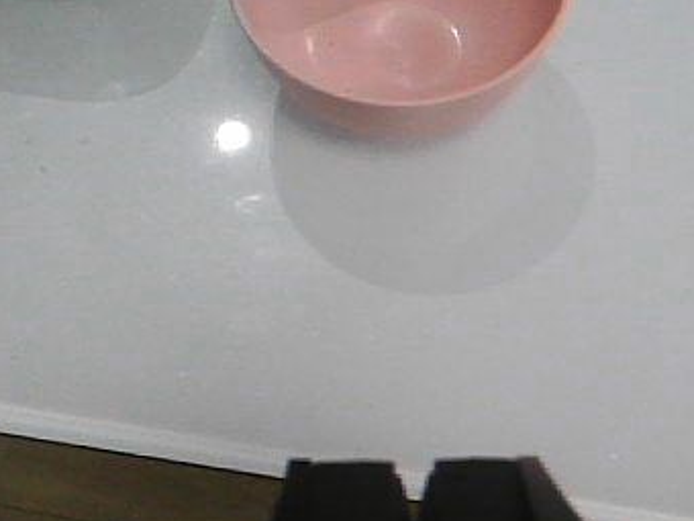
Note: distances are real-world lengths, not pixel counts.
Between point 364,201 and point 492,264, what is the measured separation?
0.196 ft

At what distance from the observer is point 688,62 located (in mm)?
439

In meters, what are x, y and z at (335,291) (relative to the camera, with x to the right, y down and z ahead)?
(-0.004, 0.012, 0.398)

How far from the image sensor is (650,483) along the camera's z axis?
14.20 inches

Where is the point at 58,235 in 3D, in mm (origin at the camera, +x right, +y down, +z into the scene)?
(-116, -10, 413)

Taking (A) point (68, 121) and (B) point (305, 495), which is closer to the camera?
(B) point (305, 495)

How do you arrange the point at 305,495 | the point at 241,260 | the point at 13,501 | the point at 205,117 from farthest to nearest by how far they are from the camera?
the point at 13,501 > the point at 205,117 > the point at 241,260 > the point at 305,495

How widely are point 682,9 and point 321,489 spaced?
40.6 centimetres

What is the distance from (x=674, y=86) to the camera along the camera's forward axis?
1.423ft

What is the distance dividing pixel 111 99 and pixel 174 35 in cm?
4.2

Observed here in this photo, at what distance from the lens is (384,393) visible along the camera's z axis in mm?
379

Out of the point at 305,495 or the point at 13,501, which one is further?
the point at 13,501

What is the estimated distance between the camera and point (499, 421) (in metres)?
0.373

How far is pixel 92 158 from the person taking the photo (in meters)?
0.428

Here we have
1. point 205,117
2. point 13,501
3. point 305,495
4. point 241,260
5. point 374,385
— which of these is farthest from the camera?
point 13,501

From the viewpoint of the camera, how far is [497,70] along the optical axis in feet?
1.379

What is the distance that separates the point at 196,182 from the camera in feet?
1.385

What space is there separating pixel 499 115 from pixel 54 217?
7.50 inches

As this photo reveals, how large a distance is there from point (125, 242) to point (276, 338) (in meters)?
0.075

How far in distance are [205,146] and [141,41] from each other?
2.47 inches

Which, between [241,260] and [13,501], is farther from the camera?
[13,501]

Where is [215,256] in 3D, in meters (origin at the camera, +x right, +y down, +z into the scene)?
(-0.053, -0.002, 0.407)

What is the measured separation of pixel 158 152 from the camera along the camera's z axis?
42.9 centimetres
